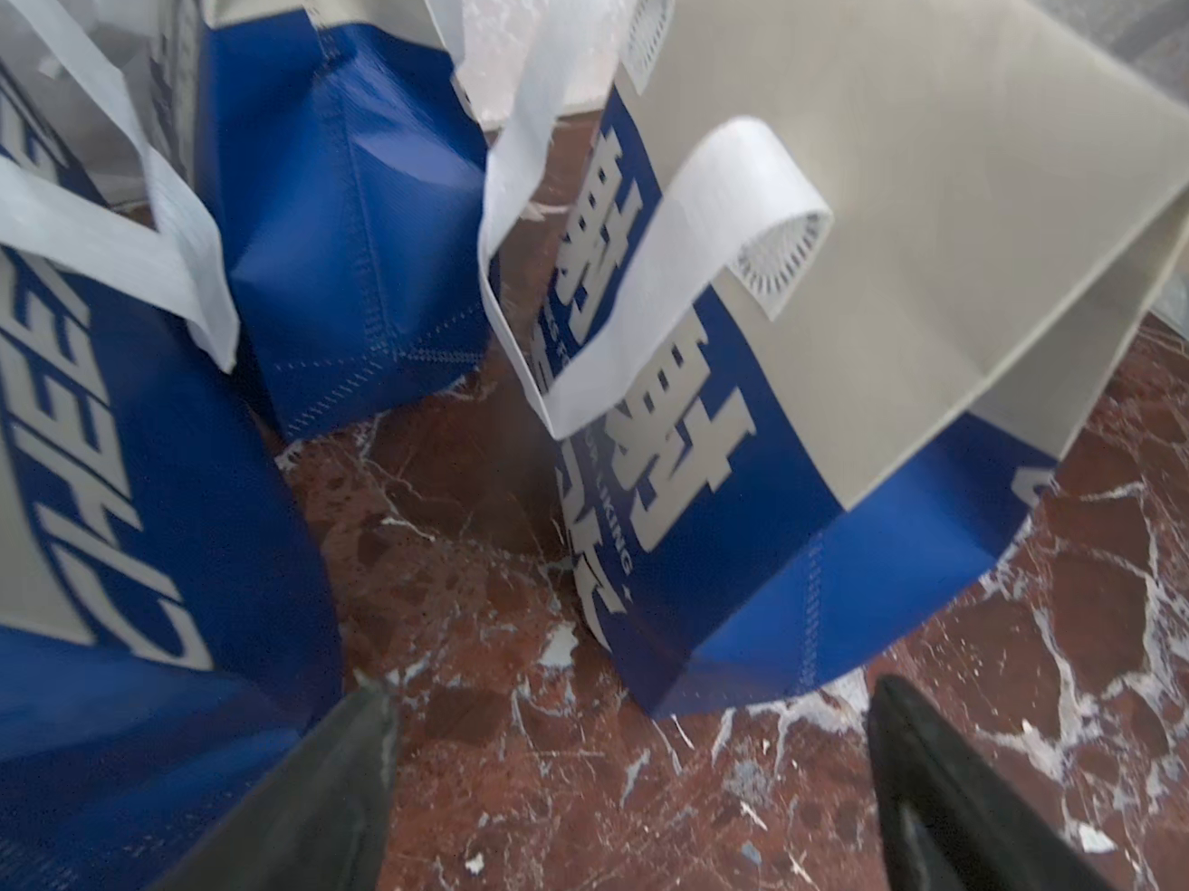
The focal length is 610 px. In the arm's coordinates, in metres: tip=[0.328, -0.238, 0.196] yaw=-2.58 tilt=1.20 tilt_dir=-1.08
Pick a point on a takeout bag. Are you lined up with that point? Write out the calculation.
Takeout bag: at (895, 199)
Spot straight below the gripper: (549, 848)
Error right in the picture ≈ 0.040 m
Error up in the picture ≈ 0.067 m
Picture right, in the arm's axes = (cos(yaw), sin(yaw)) = (cos(-2.58), sin(-2.58)) = (-0.846, -0.533)
Picture up, in the arm's axes = (-sin(yaw), cos(yaw)) = (0.533, -0.846)
Move = error right · picture right + error up · picture up = 0.040 · (-0.846, -0.533) + 0.067 · (0.533, -0.846) = (0.002, -0.078) m
New position = tip + move = (0.328, -0.238) + (0.002, -0.078) = (0.330, -0.316) m
Length of the move = √(0.002² + (-0.078)²) = 0.078 m
Lined up (within 0.02 m)? 0.078 ≥ 0.02, so no
